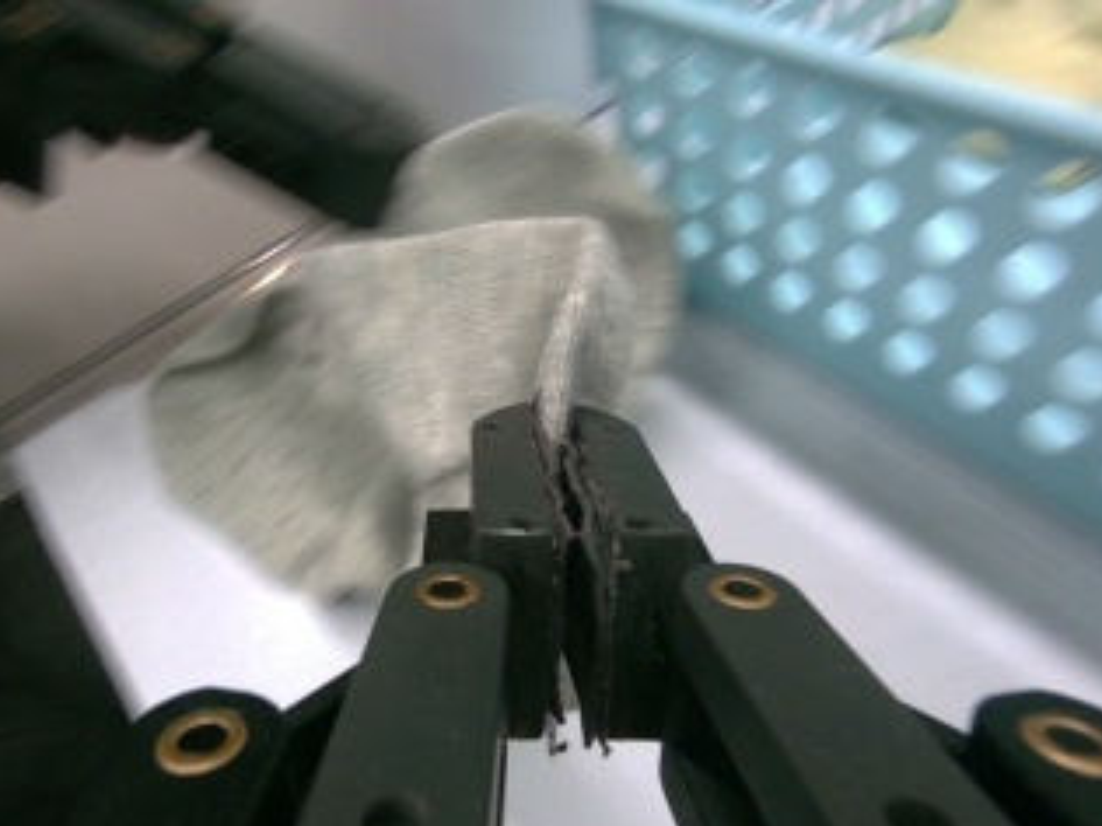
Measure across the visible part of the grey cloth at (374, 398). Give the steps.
Real span ≈ 13.0 cm
Edge pixels: (218, 528), (636, 182)
Span in pixels = √((636 − 218)² + (528 − 182)²) = 543 px
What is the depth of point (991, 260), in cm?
13.3
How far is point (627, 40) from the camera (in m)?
0.171
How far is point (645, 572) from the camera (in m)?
0.076
